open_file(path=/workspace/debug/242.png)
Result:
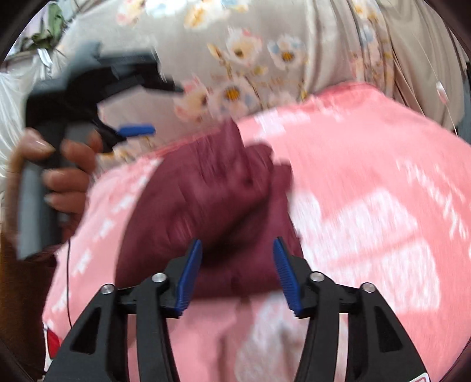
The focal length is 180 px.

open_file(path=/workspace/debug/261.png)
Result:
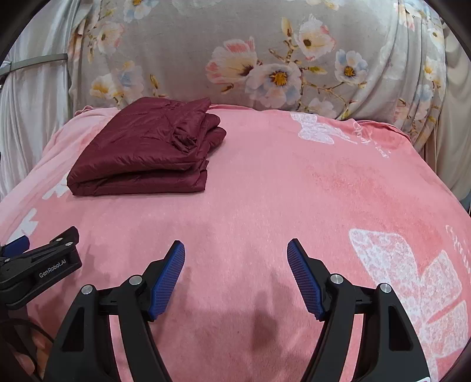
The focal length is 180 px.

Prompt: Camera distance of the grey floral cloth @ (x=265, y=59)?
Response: 49.2 centimetres

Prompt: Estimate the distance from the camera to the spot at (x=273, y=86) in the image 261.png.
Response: 57.8 centimetres

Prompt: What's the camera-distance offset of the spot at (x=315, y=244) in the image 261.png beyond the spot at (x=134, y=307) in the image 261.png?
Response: 12.5 centimetres

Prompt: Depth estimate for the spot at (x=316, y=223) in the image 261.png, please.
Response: 20.4 centimetres

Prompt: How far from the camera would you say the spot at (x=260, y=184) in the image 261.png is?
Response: 26.9 centimetres

